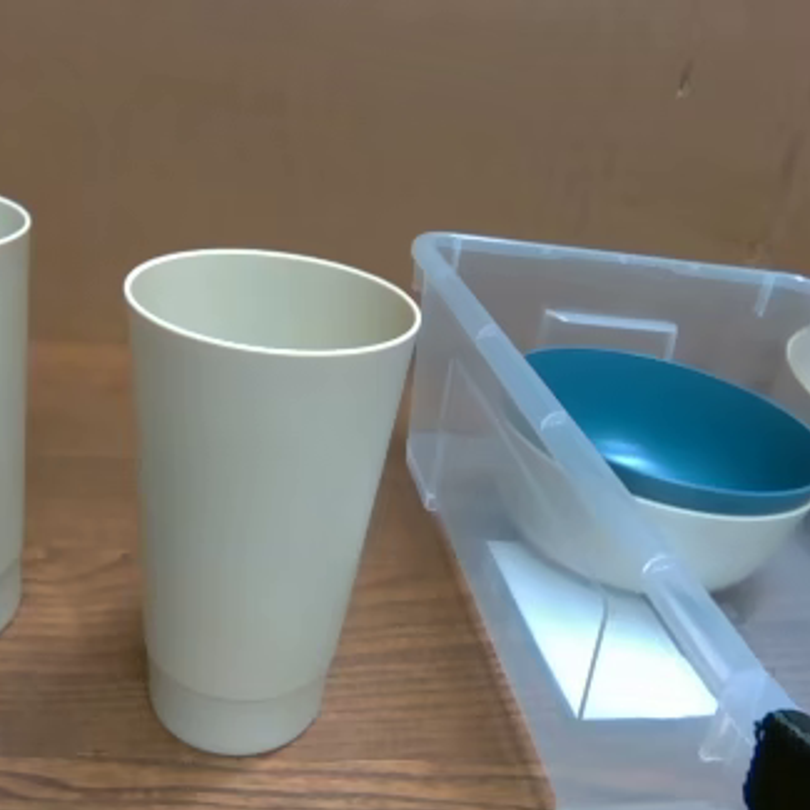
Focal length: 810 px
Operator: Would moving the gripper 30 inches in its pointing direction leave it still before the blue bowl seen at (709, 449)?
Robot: Nope.
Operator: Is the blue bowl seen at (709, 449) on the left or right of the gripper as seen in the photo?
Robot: Right.
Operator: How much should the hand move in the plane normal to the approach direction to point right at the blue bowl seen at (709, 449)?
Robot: Right by 8.0 inches / down by 5.3 inches.
